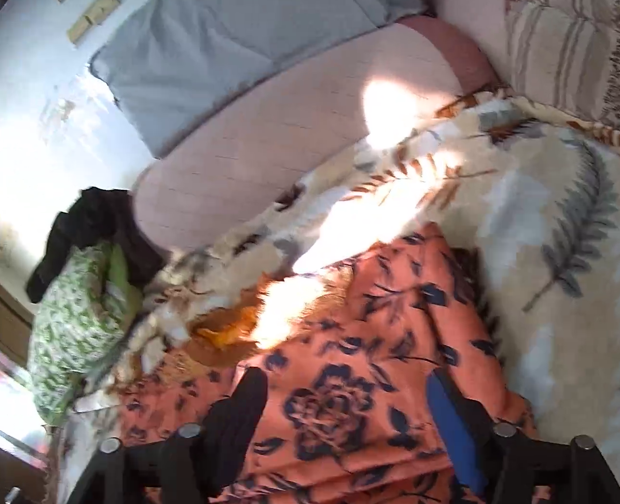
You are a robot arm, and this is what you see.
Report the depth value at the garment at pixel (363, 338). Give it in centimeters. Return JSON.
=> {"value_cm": 22.8}
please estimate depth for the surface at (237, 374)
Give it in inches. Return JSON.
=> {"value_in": 10.7}
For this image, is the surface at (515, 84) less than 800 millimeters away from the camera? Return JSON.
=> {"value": true}
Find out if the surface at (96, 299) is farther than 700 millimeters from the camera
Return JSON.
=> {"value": false}
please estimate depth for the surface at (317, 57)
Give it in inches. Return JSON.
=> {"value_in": 18.2}
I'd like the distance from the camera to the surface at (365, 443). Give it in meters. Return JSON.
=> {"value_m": 0.160}
